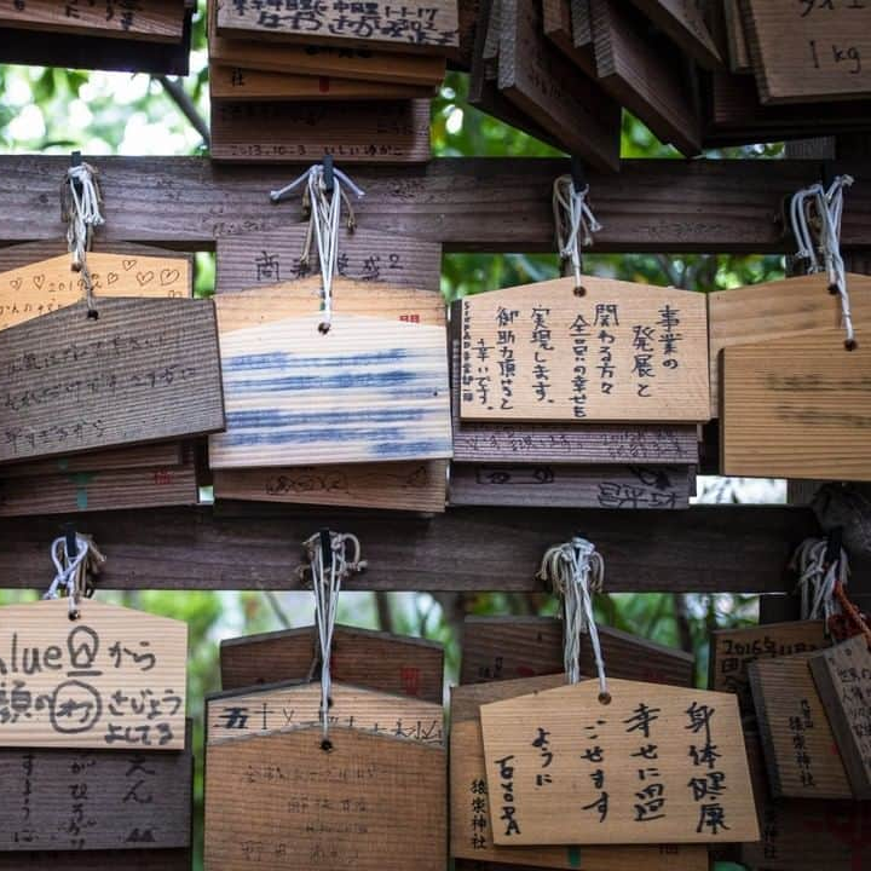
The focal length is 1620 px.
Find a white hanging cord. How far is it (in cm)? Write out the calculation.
Location: (328, 598)
Edges: (322, 747), (333, 532)
Span in pixels = sqrt((333 - 322)**2 + (747 - 532)**2) = 215 px
Actual span ~ 12.8 cm
Depth = focal length * actual span / span in pixels = 1620 * 12.8 / 215 = 96.4 cm
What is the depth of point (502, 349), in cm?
95.4
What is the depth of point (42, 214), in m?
1.013
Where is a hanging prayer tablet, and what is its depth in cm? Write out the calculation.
Location: (616, 766)
Edges: (485, 762), (747, 771)
Span in pixels = sqrt((747 - 485)**2 + (771 - 762)**2) = 262 px
Actual span ~ 14.7 cm
Depth = focal length * actual span / span in pixels = 1620 * 14.7 / 262 = 90.9 cm
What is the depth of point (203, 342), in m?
0.931
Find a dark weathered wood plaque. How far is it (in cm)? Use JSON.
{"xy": [71, 800], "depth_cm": 92.6}
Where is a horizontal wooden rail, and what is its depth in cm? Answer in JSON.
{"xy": [390, 549], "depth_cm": 98.8}
